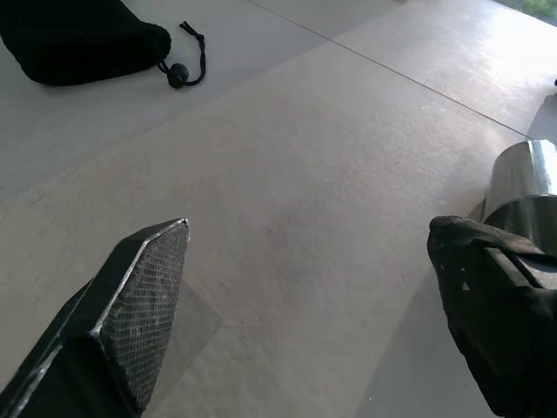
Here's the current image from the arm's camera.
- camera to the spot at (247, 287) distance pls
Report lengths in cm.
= 16.4
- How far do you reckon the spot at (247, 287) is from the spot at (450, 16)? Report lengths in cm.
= 48.7
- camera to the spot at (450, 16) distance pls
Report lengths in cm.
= 45.8
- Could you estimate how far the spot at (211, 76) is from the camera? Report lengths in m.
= 0.269
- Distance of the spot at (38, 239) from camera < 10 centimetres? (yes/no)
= No.
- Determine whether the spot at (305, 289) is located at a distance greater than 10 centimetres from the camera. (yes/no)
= Yes.
